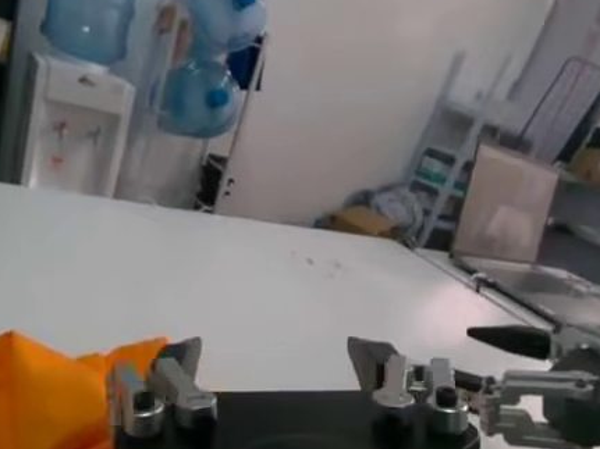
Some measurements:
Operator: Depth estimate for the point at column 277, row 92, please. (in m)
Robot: The point at column 277, row 92 sits about 2.146 m away.
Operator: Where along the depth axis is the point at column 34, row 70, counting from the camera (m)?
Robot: That's 1.293 m.
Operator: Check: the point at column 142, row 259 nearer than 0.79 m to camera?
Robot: yep
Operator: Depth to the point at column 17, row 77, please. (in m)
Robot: It's 1.444 m away.
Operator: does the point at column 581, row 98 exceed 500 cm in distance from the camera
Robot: nope
